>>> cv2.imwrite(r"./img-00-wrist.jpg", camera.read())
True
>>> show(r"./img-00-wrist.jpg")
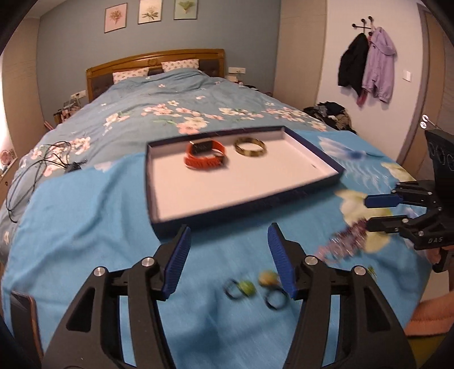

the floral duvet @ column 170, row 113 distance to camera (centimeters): 62.7
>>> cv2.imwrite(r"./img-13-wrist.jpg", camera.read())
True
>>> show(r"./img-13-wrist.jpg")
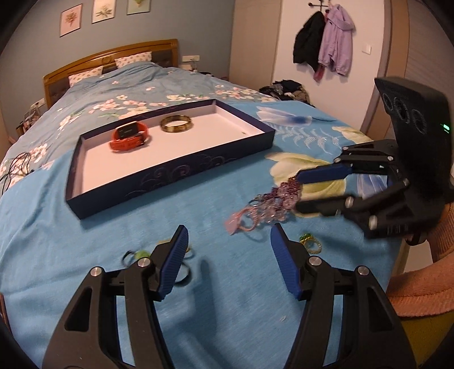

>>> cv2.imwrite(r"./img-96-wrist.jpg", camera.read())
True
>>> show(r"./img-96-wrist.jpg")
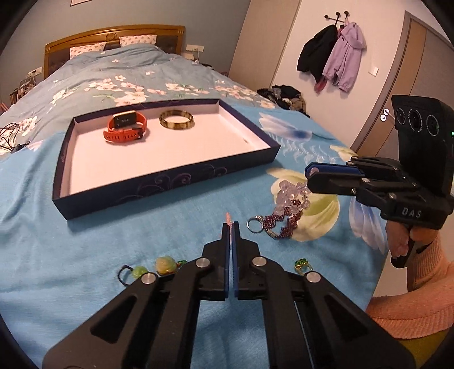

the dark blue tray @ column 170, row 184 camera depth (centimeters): 17.8
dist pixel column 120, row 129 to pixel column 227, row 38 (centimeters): 262.5
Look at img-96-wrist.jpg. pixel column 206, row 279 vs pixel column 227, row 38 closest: pixel column 206, row 279
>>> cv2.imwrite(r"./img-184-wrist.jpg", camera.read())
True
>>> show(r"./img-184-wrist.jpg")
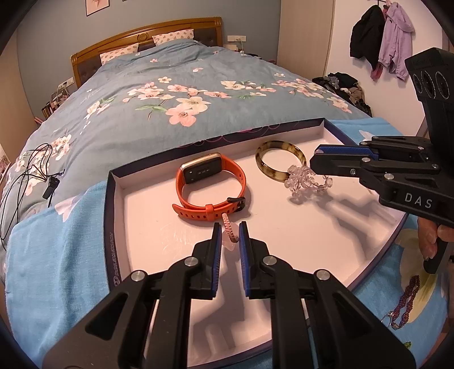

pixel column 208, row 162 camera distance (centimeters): 16.9
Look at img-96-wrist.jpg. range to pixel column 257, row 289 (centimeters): 6.4
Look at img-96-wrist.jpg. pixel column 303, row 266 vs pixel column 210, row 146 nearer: pixel column 303, row 266
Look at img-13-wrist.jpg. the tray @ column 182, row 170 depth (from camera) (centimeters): 19.7
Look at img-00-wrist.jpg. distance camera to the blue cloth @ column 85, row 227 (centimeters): 16.0
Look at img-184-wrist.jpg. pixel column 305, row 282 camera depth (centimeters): 6.8
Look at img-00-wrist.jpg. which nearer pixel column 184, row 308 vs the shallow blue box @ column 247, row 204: pixel column 184, row 308
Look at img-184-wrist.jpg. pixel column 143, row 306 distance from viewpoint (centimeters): 5.4
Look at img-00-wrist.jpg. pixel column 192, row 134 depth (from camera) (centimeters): 31.3
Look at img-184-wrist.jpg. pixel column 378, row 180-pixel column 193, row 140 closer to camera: pixel column 378, row 180
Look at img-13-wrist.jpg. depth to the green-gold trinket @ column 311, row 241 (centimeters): 15.2
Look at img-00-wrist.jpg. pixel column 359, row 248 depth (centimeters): 16.7
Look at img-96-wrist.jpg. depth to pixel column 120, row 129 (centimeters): 23.8
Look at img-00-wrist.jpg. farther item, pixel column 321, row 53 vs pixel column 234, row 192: pixel column 321, row 53
